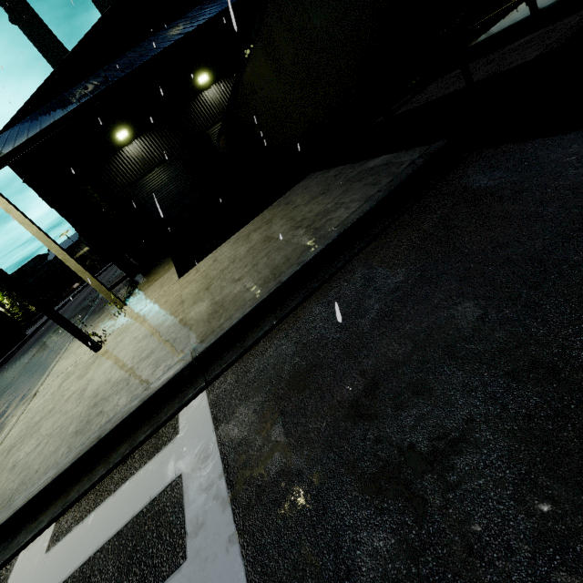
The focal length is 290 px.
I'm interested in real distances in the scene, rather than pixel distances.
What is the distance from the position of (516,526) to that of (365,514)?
79cm

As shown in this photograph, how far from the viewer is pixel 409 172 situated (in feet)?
15.7

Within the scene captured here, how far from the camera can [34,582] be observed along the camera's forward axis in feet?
9.90

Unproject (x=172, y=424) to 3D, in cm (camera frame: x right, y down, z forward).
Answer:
(-152, 171, 374)

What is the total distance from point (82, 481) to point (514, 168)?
6.89 meters

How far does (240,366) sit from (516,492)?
298 cm

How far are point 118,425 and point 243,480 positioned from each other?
248 cm

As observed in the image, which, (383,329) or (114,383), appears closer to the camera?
(383,329)

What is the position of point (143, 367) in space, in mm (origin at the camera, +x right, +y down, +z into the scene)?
(-2575, 1323, 5070)

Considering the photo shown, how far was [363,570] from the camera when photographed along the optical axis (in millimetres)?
1617

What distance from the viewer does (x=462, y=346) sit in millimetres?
2285

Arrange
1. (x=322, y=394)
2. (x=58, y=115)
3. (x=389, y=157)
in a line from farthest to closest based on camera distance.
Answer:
1. (x=58, y=115)
2. (x=389, y=157)
3. (x=322, y=394)

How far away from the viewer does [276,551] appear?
194 centimetres

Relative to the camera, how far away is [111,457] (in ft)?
12.6

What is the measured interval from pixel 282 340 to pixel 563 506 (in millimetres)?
2788

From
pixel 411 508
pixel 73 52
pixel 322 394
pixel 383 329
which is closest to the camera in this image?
pixel 411 508

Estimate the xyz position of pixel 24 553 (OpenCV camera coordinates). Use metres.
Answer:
(-3.20, 3.13, 3.48)

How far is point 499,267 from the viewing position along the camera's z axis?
266 cm

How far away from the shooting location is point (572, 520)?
1336mm

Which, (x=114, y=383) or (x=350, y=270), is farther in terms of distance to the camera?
(x=114, y=383)

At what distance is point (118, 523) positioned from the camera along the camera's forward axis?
296 centimetres

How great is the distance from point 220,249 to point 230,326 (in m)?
4.99

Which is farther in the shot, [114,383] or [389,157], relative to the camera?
[389,157]
